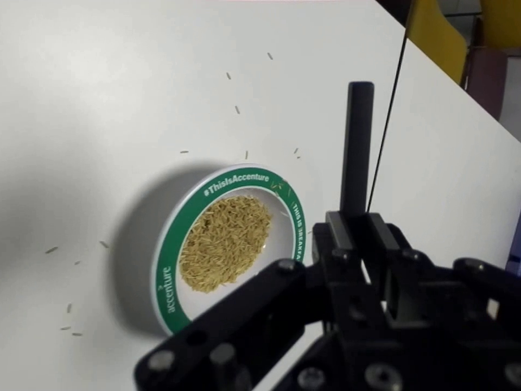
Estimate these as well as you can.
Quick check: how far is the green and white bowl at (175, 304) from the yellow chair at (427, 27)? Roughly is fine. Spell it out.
Forty-two inches.
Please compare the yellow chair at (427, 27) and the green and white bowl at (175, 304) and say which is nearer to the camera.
The green and white bowl.
